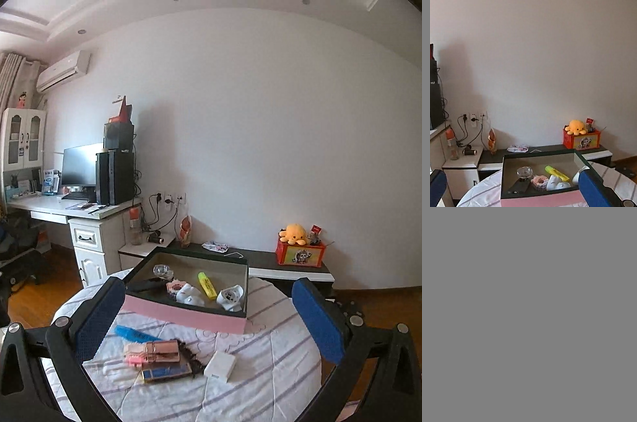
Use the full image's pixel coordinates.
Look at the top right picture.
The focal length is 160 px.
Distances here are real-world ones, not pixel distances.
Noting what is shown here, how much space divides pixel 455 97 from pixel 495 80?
1.356ft

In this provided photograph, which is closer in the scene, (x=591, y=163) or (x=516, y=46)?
(x=591, y=163)

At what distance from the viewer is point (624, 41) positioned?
5.195 ft

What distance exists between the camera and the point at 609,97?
1.600 meters

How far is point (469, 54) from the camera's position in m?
1.337

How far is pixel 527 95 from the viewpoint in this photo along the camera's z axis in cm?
145.5

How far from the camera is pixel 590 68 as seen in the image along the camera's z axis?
1536 mm

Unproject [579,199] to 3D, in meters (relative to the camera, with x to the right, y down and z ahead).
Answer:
(0.132, 0.247, 0.354)

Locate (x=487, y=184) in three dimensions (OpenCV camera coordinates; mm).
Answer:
(-144, 256, 445)

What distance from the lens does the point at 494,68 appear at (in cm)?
138.5

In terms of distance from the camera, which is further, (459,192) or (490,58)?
(490,58)

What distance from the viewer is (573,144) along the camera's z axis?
1.355m

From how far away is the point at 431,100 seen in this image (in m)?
1.063

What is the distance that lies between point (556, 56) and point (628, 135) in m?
1.277

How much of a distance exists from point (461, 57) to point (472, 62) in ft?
0.395

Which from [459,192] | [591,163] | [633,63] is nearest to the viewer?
[591,163]

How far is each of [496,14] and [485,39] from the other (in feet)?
0.940

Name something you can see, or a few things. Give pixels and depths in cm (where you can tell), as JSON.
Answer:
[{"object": "pink box", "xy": [541, 201], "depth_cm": 33.9}, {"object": "pink block toy", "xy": [540, 180], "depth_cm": 43.4}, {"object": "yellow highlighter", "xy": [556, 172]}]
